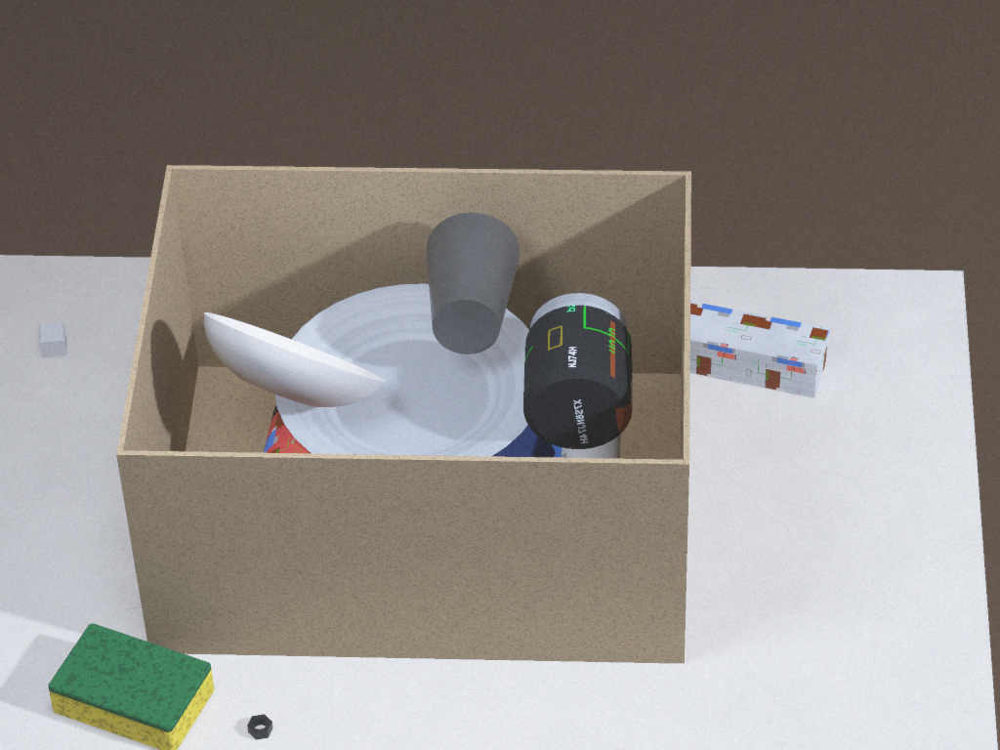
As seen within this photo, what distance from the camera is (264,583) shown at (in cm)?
232.1

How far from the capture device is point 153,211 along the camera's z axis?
385.3 centimetres

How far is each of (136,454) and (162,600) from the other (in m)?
0.158

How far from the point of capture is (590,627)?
234.0 cm

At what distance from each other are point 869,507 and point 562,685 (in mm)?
294

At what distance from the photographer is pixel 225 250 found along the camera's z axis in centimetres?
249.1

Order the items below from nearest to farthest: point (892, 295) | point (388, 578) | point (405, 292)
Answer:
point (388, 578) → point (405, 292) → point (892, 295)

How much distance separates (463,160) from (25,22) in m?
0.632

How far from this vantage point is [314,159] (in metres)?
3.911

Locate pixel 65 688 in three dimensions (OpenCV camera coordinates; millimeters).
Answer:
(-317, 229, 2323)

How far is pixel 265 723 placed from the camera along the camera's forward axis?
7.651ft

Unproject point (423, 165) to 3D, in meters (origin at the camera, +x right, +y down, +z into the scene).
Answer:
(-0.094, -0.256, 3.898)

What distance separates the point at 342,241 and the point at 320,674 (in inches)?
13.57

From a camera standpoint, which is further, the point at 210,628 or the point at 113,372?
the point at 113,372

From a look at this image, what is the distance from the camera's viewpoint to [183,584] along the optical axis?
7.630ft

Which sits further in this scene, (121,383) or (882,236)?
(882,236)

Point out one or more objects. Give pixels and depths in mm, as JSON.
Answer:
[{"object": "cube", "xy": [53, 340], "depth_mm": 2589}, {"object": "cup", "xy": [470, 279], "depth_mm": 2358}]

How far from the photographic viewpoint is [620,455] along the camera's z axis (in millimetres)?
2508
